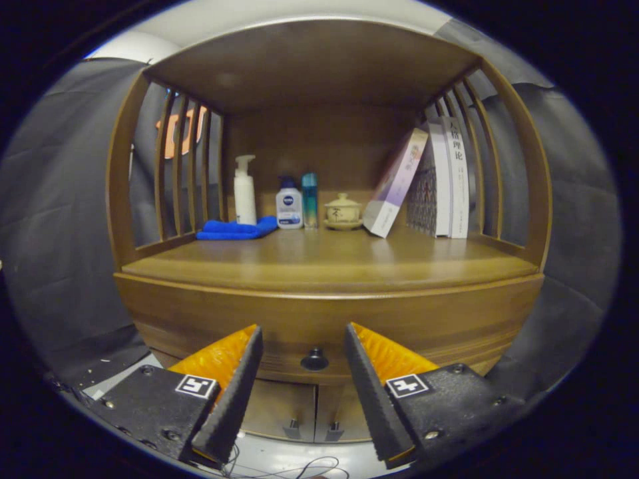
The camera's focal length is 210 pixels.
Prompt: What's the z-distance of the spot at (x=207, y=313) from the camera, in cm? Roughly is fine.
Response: approx. 18 centimetres

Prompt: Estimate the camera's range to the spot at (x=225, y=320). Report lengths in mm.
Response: approx. 178 millimetres

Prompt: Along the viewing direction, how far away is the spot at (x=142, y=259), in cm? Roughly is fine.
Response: approx. 23 centimetres

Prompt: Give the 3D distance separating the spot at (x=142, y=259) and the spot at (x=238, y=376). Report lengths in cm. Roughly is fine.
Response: approx. 28 centimetres

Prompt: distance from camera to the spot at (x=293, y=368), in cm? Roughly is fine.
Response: approx. 19 centimetres

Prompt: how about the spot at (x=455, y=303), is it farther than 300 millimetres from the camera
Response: no

